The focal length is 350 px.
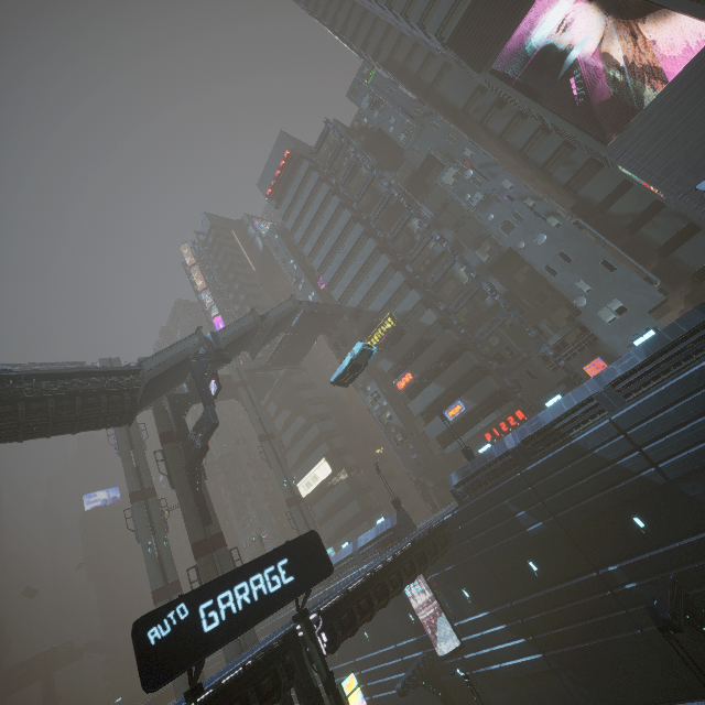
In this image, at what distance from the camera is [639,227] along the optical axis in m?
28.9

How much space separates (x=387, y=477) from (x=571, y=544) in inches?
1380

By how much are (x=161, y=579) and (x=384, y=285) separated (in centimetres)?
3589

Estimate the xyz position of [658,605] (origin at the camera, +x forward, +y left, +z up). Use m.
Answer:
(15.38, -13.34, -11.03)

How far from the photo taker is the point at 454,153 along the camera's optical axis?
37625 mm

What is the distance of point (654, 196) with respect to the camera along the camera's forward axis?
27844mm

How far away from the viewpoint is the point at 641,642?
17875 millimetres

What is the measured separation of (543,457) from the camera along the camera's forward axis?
834 inches

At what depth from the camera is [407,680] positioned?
24.3m

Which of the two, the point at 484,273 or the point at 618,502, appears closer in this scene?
the point at 618,502

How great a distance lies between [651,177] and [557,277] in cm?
895

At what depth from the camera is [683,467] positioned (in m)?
16.7

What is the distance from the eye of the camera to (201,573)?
2378 cm

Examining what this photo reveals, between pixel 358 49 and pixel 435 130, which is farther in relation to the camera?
pixel 358 49

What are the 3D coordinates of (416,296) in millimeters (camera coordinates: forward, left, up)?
(37688, -6890, 5948)

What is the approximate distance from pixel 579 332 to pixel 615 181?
504 inches

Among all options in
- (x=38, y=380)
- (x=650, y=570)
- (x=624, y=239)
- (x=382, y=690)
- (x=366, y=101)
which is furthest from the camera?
(x=366, y=101)

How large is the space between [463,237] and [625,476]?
26.8 m

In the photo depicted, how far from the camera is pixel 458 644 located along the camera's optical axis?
974 inches

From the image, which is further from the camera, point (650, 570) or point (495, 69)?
point (495, 69)

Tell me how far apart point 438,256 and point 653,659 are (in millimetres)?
34375

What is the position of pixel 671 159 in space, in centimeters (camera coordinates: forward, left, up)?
(2494, -2256, 1368)

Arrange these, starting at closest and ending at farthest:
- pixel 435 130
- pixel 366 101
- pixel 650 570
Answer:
pixel 650 570
pixel 435 130
pixel 366 101
